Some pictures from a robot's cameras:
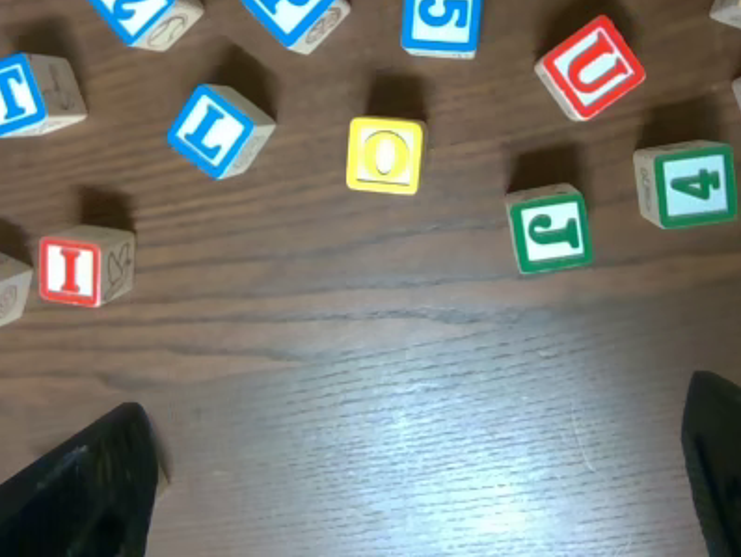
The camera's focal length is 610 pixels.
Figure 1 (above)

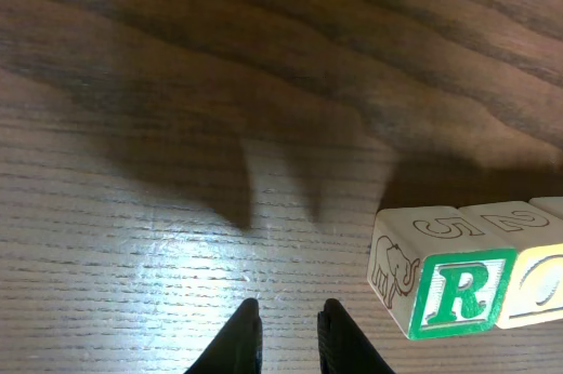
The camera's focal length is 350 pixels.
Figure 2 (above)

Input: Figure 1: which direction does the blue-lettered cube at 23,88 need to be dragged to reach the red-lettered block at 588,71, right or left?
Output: right
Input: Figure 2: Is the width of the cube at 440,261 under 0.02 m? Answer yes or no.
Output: no
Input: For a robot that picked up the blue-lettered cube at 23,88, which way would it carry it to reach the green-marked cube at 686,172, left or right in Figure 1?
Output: right
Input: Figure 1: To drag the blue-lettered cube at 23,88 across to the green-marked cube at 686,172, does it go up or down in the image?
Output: down
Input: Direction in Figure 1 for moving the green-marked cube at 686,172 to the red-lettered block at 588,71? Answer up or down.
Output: up
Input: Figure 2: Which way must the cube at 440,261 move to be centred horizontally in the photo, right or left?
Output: left
